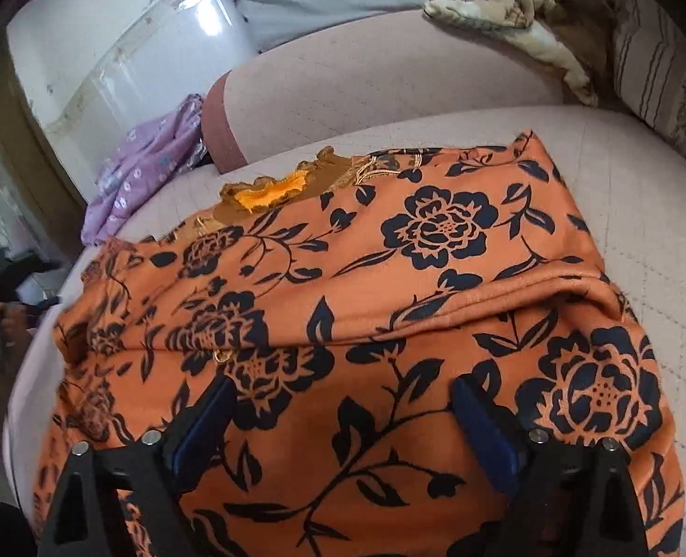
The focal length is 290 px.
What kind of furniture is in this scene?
It is a pale, padded sofa with a quilted-looking cover.
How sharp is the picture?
Somewhat soft and slightly blurry
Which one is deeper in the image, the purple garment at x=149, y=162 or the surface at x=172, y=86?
surface at x=172, y=86
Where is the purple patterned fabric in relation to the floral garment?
It is behind the floral garment, to the left, draped on the sofa.
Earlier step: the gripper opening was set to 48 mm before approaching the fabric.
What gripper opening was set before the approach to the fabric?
48 mm
